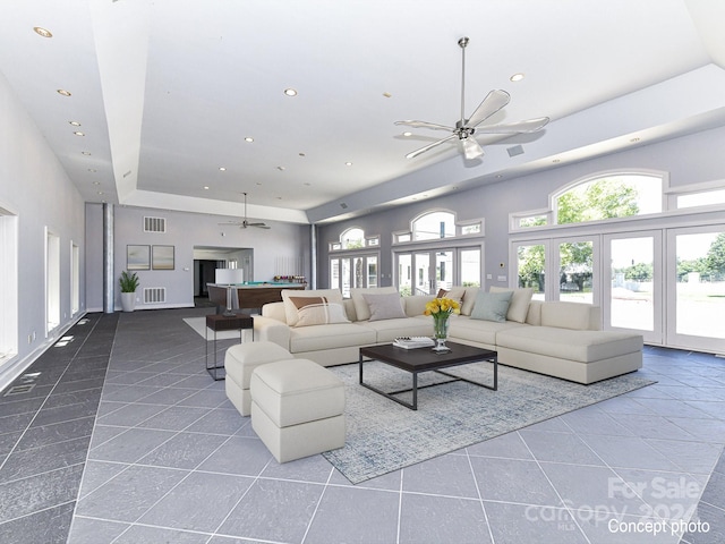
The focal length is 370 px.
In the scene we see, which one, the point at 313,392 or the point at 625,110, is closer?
the point at 313,392

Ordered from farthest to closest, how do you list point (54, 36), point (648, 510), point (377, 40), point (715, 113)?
1. point (715, 113)
2. point (377, 40)
3. point (54, 36)
4. point (648, 510)

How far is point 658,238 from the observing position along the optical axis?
5.71 meters

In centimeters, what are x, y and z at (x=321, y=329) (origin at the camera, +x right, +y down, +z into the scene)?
(-52, 72, 465)

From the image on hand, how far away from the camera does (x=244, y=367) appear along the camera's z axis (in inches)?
117

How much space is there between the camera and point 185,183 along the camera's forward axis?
9.77m

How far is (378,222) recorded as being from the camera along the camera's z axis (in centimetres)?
1155

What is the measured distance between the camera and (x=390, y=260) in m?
11.1

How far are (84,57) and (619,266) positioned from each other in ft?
25.0

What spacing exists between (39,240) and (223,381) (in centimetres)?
366

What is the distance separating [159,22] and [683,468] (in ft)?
17.5

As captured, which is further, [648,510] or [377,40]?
[377,40]

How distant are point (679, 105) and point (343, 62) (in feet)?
13.9

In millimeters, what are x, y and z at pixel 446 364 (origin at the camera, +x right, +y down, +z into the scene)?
(750, 820, 3283)

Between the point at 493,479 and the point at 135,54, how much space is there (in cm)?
501

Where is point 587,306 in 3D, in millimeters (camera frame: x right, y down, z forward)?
(2799, 430, 4602)

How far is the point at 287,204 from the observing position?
12.7 metres

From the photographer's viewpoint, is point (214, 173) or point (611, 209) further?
point (214, 173)

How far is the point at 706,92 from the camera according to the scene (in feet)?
14.6

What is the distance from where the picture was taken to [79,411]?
310 cm

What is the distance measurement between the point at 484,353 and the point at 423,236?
6.73 m

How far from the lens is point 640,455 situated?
238 centimetres

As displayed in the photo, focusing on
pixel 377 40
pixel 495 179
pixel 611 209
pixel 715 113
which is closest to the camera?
pixel 377 40
